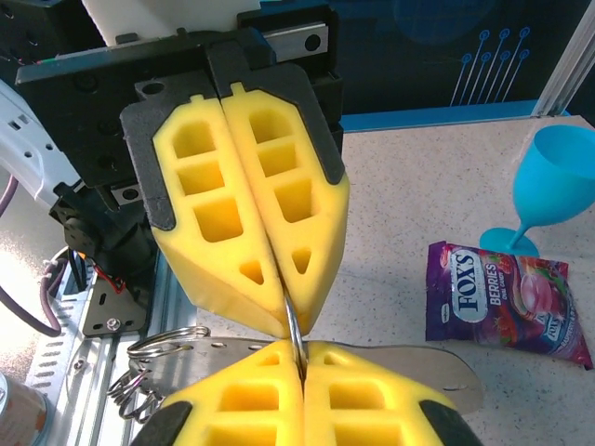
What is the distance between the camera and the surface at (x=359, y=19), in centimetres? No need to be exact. around 58 centimetres
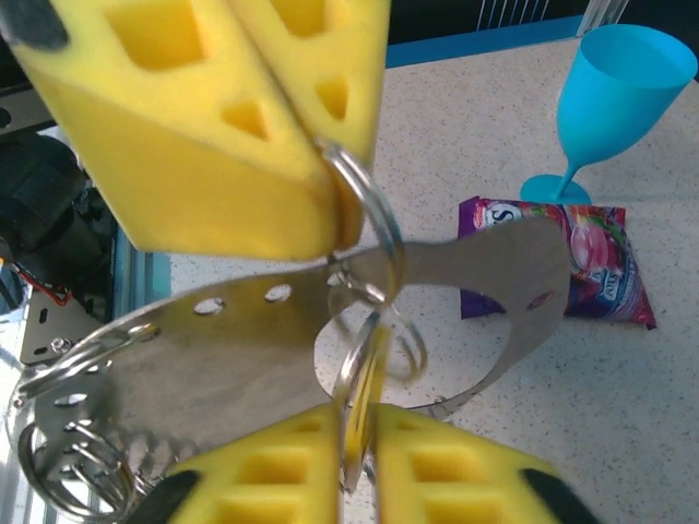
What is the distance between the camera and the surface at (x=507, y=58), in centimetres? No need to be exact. around 61 centimetres
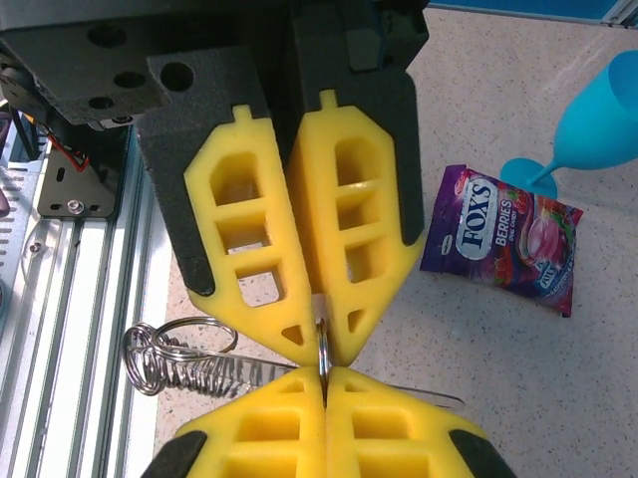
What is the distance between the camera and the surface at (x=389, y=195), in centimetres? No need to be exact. around 9 centimetres
